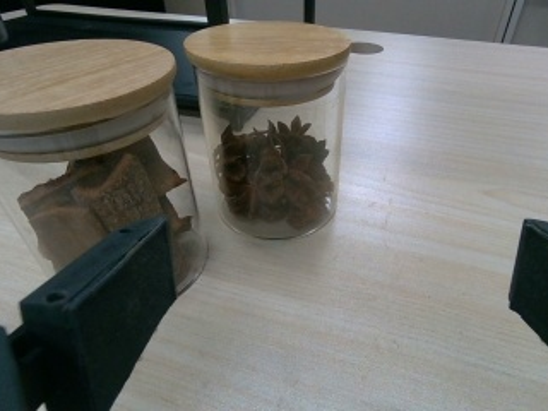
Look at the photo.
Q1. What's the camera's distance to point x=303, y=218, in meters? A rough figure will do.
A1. 0.18 m from the camera.

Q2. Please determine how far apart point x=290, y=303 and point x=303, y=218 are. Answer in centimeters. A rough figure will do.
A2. Roughly 4 cm in a straight line.

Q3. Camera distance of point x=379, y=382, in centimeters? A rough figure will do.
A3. 13 cm or so.

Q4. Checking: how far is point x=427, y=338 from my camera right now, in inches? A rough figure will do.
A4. Point x=427, y=338 sits about 5 in away.

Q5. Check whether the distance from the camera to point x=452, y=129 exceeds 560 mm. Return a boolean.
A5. False

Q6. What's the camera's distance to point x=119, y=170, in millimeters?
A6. Roughly 116 mm.

